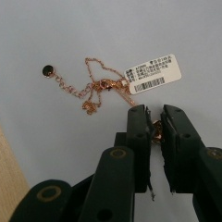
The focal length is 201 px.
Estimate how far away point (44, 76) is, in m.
0.115
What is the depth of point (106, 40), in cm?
11.5
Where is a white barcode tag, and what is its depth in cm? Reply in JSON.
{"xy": [153, 73], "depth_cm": 11.4}
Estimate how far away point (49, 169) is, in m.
0.113
